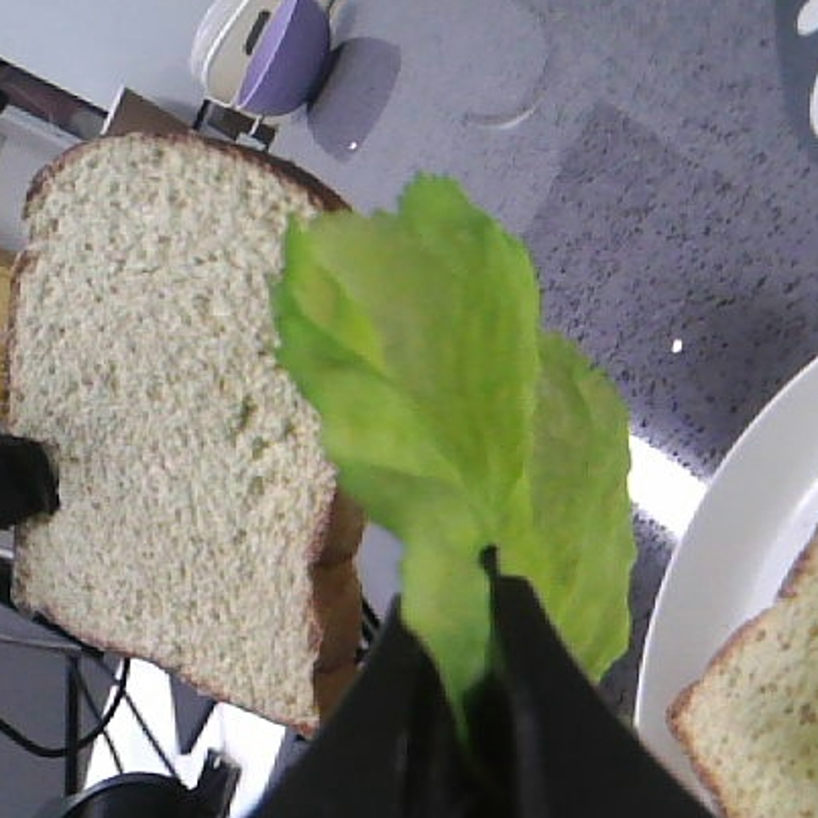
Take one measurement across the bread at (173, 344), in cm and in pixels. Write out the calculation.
Physical span ≈ 13.9 cm
Opposite edges: (160, 137), (195, 683)
Span in the image = sqrt((195 - 160)^2 + (683 - 137)^2) = 547 px
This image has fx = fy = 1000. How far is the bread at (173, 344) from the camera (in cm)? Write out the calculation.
Distance = focal length * physical span / span in the image = 1000 * 13.9 / 547 = 25.4 cm
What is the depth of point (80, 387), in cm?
26.5
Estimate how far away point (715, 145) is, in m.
0.364
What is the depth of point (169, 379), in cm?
25.2
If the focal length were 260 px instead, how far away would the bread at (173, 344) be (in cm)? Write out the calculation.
Distance = focal length * physical span / span in the image = 260 * 13.9 / 547 = 6.6 cm
